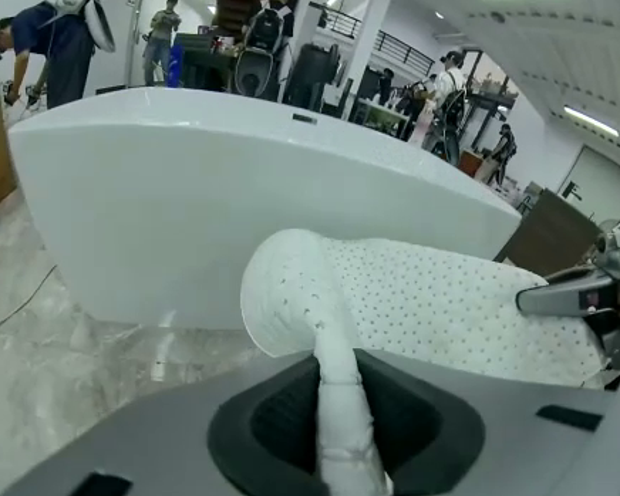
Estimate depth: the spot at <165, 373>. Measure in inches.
Roughly 19.3 inches
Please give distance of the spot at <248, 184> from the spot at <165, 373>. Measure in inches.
Roughly 21.6 inches
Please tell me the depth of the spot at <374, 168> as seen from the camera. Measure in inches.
Roughly 14.6 inches
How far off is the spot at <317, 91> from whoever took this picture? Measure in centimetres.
Roughly 234.8 centimetres
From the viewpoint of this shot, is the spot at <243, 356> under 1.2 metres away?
Yes
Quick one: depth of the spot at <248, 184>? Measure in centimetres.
Roughly 35.8 centimetres
